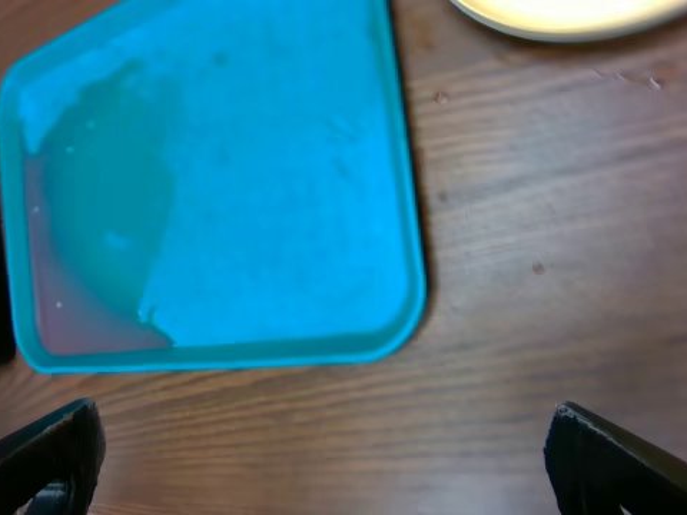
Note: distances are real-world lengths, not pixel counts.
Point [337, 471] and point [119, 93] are 35 centimeters apart.
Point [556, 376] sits 25 centimeters from the camera.
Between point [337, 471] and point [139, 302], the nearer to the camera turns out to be point [337, 471].
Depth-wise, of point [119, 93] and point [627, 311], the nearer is point [627, 311].
